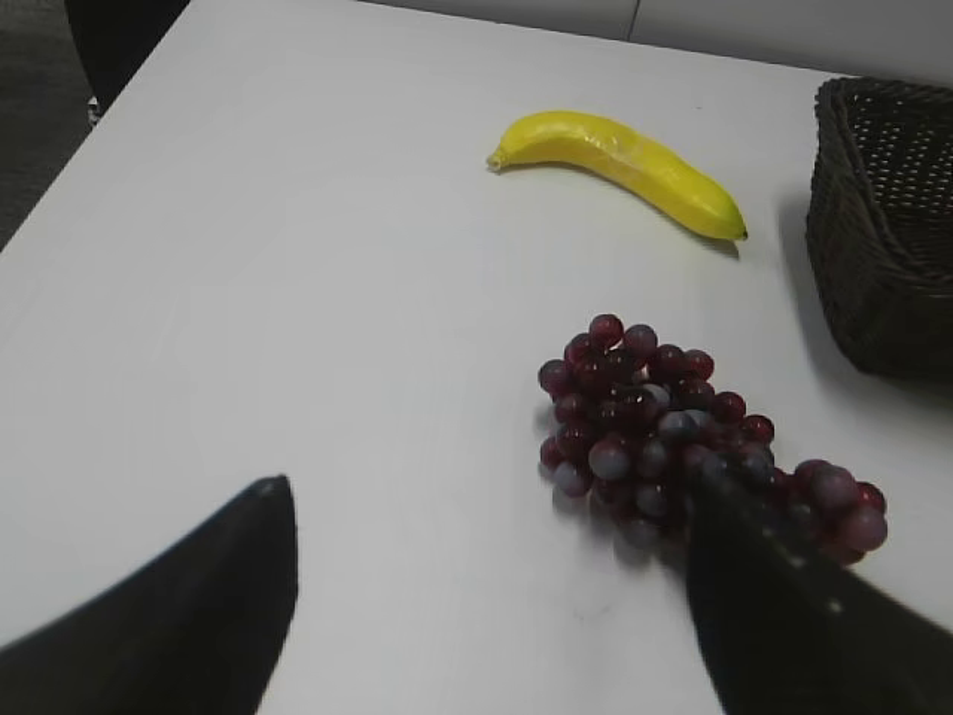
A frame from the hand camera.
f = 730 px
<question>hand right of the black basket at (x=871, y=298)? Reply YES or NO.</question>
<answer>NO</answer>
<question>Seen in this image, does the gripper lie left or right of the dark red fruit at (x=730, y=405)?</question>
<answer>left</answer>
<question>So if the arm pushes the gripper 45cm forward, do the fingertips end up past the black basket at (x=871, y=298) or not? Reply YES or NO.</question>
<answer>YES</answer>
